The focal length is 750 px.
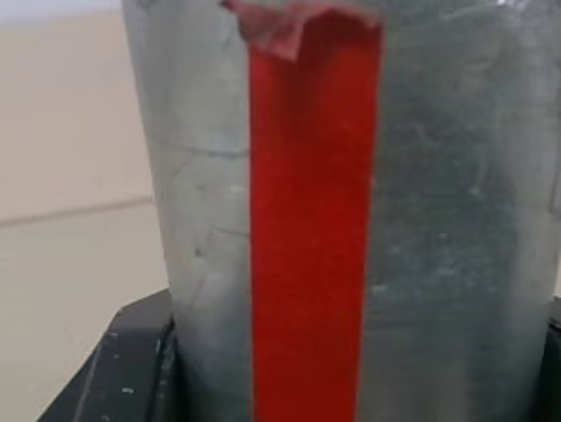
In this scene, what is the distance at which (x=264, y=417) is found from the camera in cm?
6.8

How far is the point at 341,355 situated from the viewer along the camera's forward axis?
0.209 ft

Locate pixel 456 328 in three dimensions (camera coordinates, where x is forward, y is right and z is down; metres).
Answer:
(0.064, 0.015, 0.010)

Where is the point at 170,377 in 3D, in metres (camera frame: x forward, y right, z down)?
(0.073, -0.011, 0.017)

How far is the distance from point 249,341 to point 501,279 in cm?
2.3

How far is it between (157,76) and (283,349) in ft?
0.09

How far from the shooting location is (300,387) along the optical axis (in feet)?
0.21

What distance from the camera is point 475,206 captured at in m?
0.06

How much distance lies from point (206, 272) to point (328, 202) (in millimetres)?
14

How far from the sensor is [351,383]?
6.5 centimetres

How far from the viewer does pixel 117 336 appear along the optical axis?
7.7 centimetres

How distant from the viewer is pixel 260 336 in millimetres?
65

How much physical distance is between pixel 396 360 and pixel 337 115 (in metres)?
0.02

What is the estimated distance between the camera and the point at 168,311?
0.08 m

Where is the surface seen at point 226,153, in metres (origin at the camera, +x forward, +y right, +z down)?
(0.061, -0.004, -0.005)

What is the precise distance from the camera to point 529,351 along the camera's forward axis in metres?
0.07
